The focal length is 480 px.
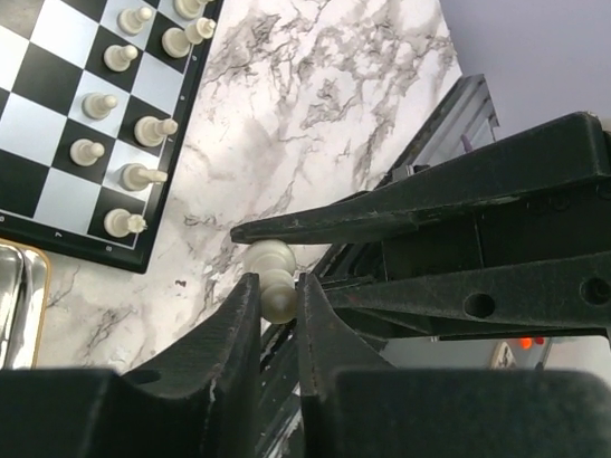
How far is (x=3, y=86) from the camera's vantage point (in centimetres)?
25.8

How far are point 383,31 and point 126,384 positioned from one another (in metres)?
0.57

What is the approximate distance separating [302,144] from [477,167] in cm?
30.3

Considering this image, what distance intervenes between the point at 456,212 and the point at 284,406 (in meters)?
0.32

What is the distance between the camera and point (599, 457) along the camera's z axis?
3.1 cm

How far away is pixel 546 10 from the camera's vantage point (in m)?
0.62

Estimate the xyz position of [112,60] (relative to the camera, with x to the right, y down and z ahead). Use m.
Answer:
(-0.120, -0.104, 0.296)

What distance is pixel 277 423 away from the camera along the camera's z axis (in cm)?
43.6

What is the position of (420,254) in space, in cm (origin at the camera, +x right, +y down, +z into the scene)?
(4.6, 1.0, 19.4)

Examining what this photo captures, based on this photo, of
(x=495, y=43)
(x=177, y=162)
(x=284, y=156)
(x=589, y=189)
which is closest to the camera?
(x=589, y=189)

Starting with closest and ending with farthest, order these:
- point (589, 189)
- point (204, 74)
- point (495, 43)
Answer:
1. point (589, 189)
2. point (204, 74)
3. point (495, 43)

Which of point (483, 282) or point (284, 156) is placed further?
point (284, 156)

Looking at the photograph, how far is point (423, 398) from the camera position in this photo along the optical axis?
0.109 ft

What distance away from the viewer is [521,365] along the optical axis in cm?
78.2

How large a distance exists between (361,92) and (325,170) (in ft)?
0.35

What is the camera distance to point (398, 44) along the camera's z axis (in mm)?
566

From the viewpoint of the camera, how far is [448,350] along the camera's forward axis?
0.66 meters

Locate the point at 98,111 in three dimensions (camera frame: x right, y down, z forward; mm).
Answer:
(-126, -72, 292)

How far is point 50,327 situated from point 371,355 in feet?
0.89

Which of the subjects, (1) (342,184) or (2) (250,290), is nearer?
(2) (250,290)

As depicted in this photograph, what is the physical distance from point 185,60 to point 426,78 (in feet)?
1.22

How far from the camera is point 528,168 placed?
0.15 metres

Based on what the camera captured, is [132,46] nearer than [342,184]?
Yes
